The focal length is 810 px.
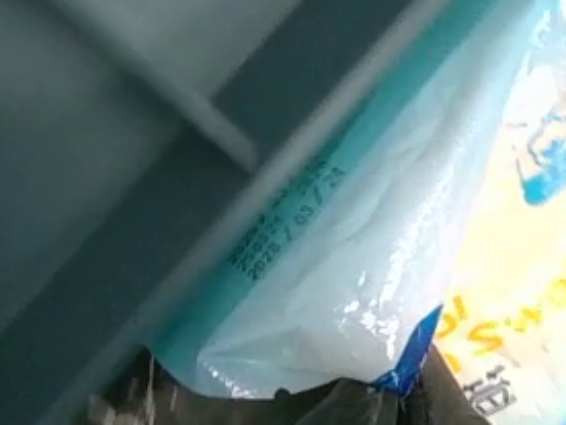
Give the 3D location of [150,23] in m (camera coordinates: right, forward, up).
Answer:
(-0.019, 0.126, 0.028)

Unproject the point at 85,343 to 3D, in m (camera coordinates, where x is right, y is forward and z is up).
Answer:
(-0.027, 0.118, -0.019)

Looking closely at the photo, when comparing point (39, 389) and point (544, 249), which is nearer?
point (39, 389)

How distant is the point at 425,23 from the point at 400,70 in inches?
0.45

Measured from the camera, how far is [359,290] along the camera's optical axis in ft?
0.389

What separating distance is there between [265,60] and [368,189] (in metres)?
0.027

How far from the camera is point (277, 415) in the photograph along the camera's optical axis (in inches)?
6.55

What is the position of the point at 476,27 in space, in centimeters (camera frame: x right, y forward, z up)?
(3.0, 12.4, 2.9)

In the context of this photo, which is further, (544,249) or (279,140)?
(544,249)

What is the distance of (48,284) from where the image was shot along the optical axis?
0.442ft

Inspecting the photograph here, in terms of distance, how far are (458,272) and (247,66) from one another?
4.9cm

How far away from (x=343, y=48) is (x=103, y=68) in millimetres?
36

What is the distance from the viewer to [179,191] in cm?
12.4

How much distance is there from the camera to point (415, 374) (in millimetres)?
118

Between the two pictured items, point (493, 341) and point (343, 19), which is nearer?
point (343, 19)

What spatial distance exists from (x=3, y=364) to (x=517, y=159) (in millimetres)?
88

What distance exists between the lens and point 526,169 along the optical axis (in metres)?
0.134

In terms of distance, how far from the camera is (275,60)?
0.126 meters

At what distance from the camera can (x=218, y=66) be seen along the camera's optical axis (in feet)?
0.432

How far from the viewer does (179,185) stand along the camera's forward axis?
0.125 m

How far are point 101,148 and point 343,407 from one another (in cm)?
5.6
